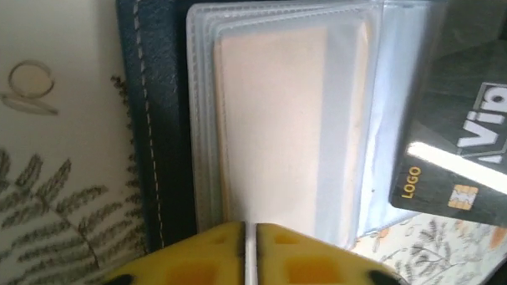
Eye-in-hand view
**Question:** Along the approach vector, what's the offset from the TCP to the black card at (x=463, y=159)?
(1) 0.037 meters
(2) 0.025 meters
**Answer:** (1)

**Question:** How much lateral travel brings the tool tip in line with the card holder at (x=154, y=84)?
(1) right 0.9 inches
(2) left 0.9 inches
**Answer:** (2)

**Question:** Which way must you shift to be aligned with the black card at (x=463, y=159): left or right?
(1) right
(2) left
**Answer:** (1)

